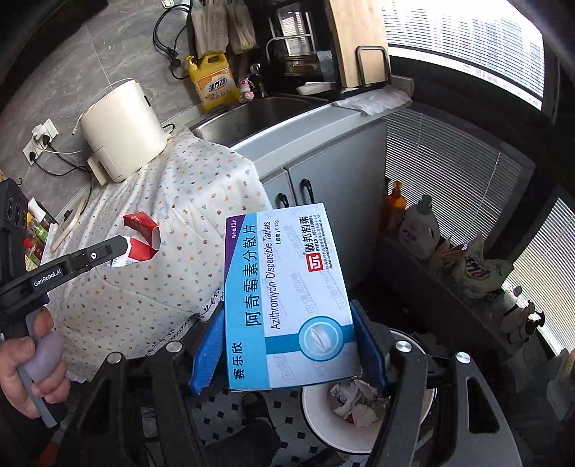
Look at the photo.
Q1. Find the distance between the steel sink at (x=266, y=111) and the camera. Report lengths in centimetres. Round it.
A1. Somewhere near 63 cm.

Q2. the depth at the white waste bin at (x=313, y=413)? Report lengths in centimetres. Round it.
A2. I'd estimate 32 cm.

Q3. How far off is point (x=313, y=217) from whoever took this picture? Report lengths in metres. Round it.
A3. That's 0.13 m.

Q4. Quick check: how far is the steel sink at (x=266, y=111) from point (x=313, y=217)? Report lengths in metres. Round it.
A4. It comes to 0.66 m.

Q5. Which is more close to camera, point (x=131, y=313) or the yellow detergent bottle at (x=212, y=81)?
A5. Point (x=131, y=313) is nearer.

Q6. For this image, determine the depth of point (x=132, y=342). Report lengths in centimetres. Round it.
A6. Maybe 36 cm.

